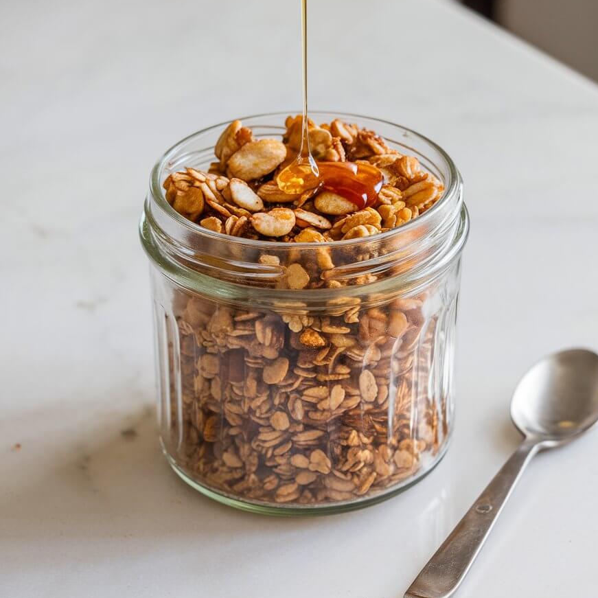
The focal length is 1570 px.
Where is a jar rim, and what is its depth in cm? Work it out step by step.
Location: (284, 244)
Edges: (149, 189), (459, 183)
Span in pixels = sqrt((459 - 149)**2 + (189 - 183)**2) = 310 px
Physical span ~ 8.0 cm
Depth = focal length * physical span / span in pixels = 1570 * 8.0 / 310 = 40.5 cm
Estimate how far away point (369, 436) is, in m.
0.41
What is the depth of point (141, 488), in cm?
43.7
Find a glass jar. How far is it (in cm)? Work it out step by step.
Location: (305, 349)
Edges: (281, 511), (340, 115)
Span in pixels = sqrt((340 - 281)**2 + (511 - 115)**2) = 400 px
Physical span ~ 10.4 cm
Depth = focal length * physical span / span in pixels = 1570 * 10.4 / 400 = 40.8 cm
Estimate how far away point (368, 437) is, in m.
0.41
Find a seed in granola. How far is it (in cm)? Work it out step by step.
Location: (256, 159)
Edges: (227, 172), (285, 146)
Span in pixels = sqrt((285 - 227)**2 + (172 - 146)**2) = 64 px
Physical span ~ 1.7 cm
Depth = focal length * physical span / span in pixels = 1570 * 1.7 / 64 = 41.7 cm
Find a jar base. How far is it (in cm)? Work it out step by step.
Location: (303, 507)
Edges: (182, 480), (438, 463)
Span in pixels = sqrt((438 - 182)**2 + (480 - 463)**2) = 257 px
Physical span ~ 6.9 cm
Depth = focal length * physical span / span in pixels = 1570 * 6.9 / 257 = 42.2 cm
